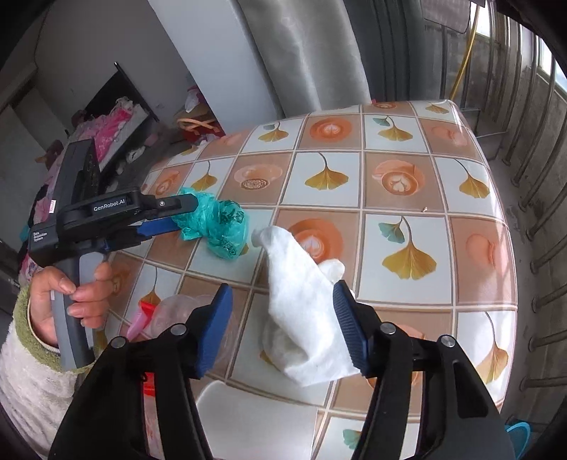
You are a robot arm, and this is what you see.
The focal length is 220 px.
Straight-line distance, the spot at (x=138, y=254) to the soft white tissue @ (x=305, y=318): 0.287 metres.
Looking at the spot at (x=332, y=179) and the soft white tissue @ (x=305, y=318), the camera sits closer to the soft white tissue @ (x=305, y=318).
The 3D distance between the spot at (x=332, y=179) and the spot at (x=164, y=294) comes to 0.254 metres.
